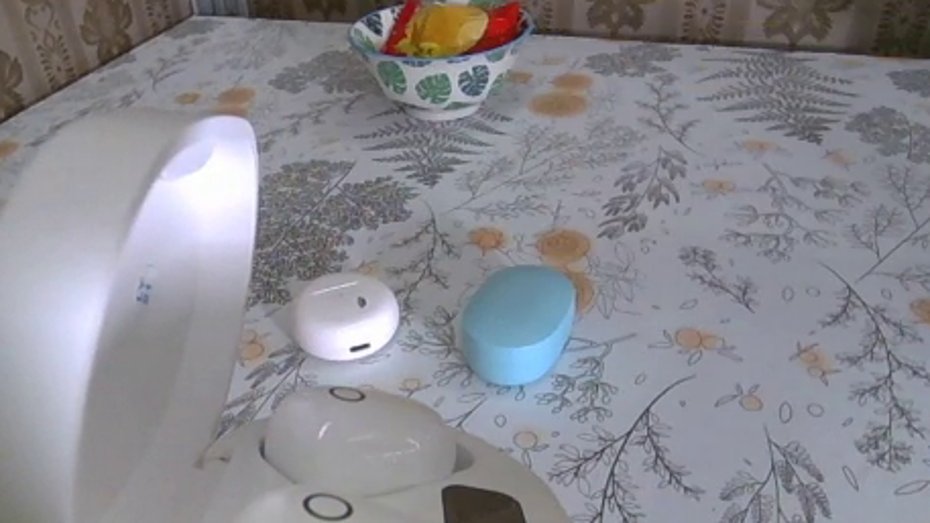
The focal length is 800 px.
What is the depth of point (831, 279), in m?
0.36
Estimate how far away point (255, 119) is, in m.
0.57
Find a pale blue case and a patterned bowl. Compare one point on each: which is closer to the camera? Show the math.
Pale blue case: at (519, 324), depth: about 31.6 cm
Patterned bowl: at (438, 47), depth: about 51.4 cm
Depths: 31.6 < 51.4
Answer: pale blue case
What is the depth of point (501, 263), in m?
0.40
